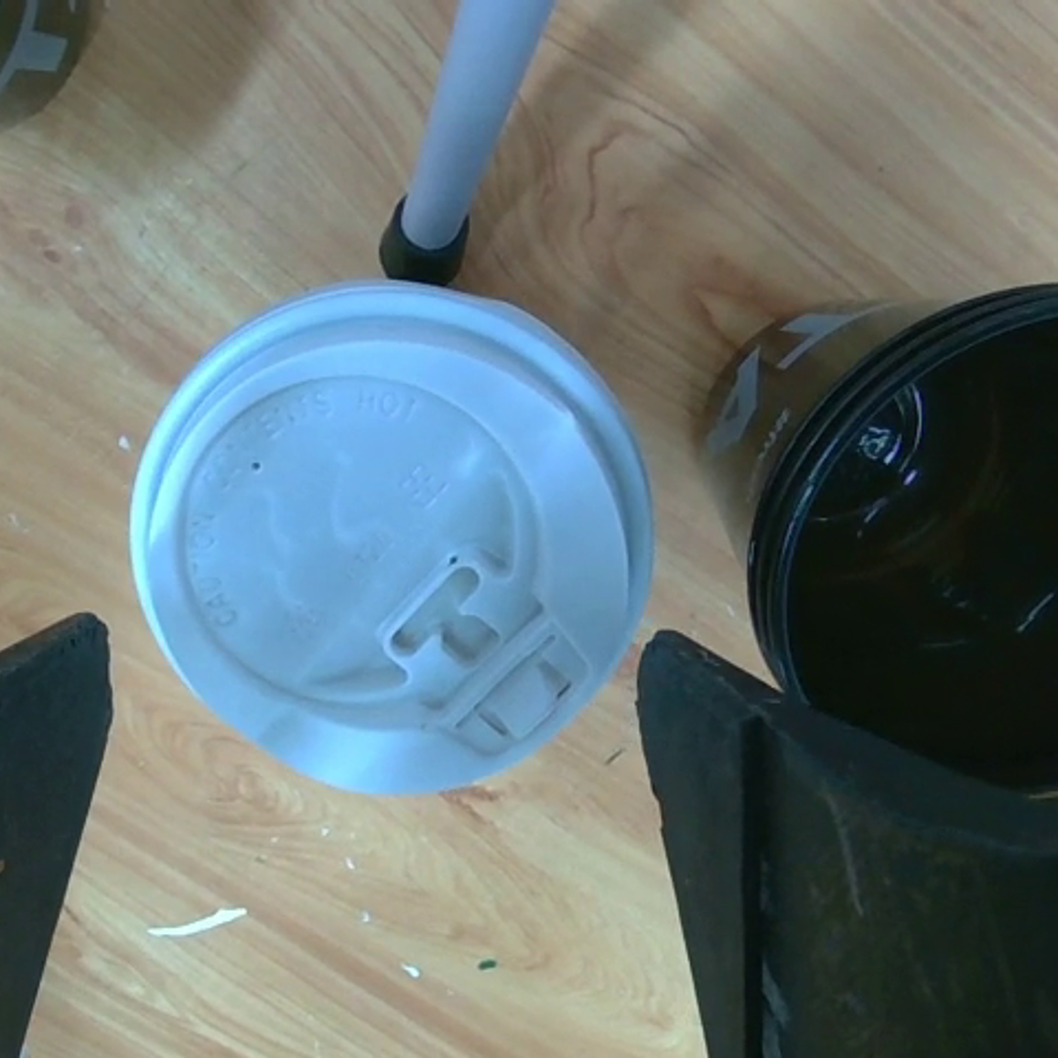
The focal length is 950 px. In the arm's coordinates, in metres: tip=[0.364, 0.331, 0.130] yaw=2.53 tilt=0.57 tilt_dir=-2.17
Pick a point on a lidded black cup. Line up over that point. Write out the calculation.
Lidded black cup: pixel (389, 563)
Where the gripper would land: (374, 614)
Offset right in the picture ≈ 0.002 m
Offset up in the picture ≈ 0.009 m
Picture right, in the arm's axes = (cos(yaw), sin(yaw)) = (cos(2.53), sin(2.53)) = (-0.819, 0.574)
Picture up, in the arm's axes = (-sin(yaw), cos(yaw)) = (-0.574, -0.819)
Move = offset right × picture right + offset up × picture up = 0.002 × (-0.819, 0.574) + 0.009 × (-0.574, -0.819) = (-0.007, -0.006) m
New position = tip + move = (0.364, 0.331) + (-0.007, -0.006) = (0.357, 0.325) m
Distance to move = √((-0.007)² + (-0.006)²) = 0.009 m
Lined up to begin with (within 0.02 m)? 0.009 < 0.02, so yes
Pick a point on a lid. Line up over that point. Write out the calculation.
Lid: pixel (366, 508)
Where the gripper would land: (374, 614)
Offset right in the picture ≈ -0.001 m
Offset up in the picture ≈ 0.019 m
Picture right, in the arm's axes = (cos(yaw), sin(yaw)) = (cos(2.53), sin(2.53)) = (-0.819, 0.574)
Picture up, in the arm's axes = (-sin(yaw), cos(yaw)) = (-0.574, -0.819)
Move = offset right × picture right + offset up × picture up = -0.001 × (-0.819, 0.574) + 0.019 × (-0.574, -0.819) = (-0.010, -0.016) m
New position = tip + move = (0.364, 0.331) + (-0.010, -0.016) = (0.354, 0.315) m
Distance to move = √((-0.010)² + (-0.016)²) = 0.019 m
Lined up to begin with (within 0.02 m)? 0.019 < 0.02, so yes
